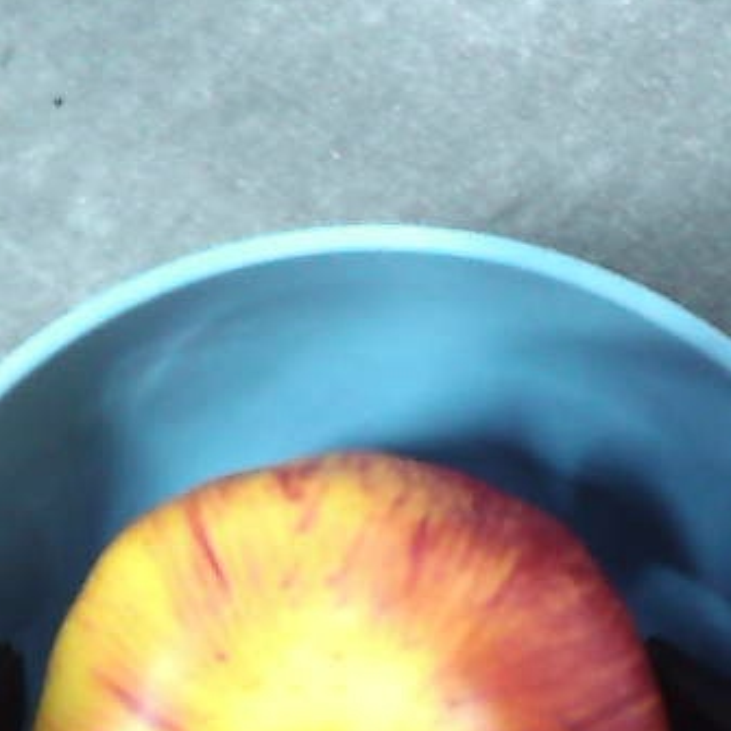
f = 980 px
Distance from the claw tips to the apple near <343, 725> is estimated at 30 mm.
